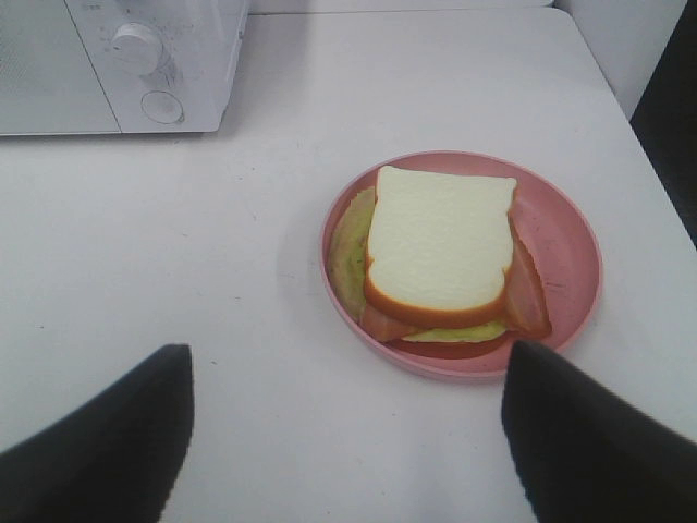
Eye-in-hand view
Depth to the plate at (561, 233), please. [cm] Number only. 43.5
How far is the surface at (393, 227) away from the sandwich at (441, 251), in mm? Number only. 39
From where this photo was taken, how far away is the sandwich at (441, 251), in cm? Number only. 37.5
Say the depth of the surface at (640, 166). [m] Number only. 0.504
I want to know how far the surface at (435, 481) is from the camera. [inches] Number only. 13.1
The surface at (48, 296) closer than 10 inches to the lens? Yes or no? no
